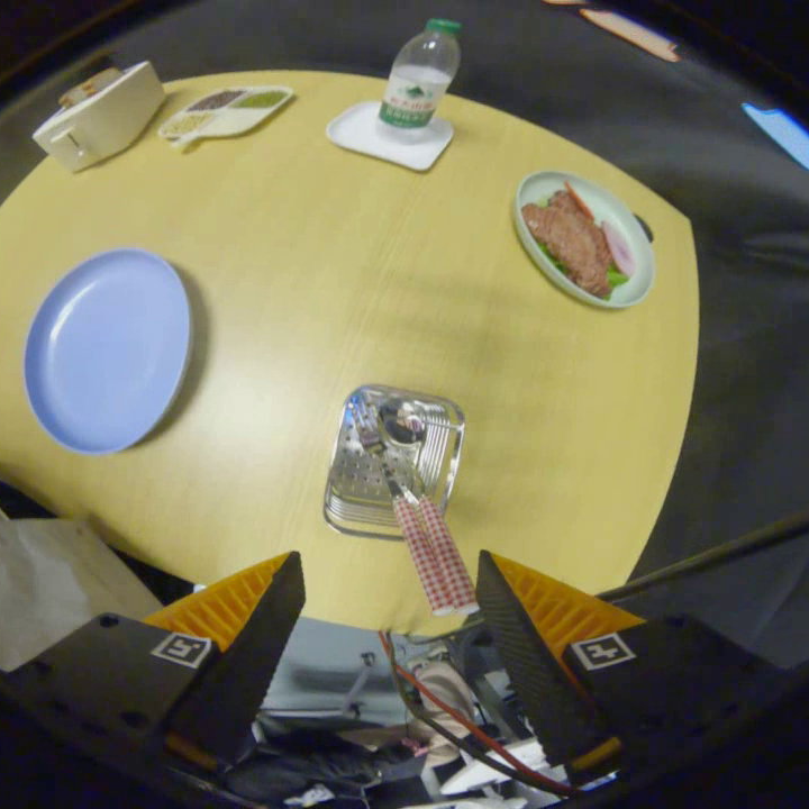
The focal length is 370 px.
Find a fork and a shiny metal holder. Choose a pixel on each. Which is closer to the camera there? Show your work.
Fork: pixel (408, 511), depth ≈ 24.4 cm
Shiny metal holder: pixel (363, 494), depth ≈ 30.9 cm
Compare the depths: 24.4 < 30.9
Closer: fork
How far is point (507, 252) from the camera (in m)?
0.342
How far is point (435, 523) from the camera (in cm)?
23.5
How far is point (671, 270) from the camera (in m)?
0.382
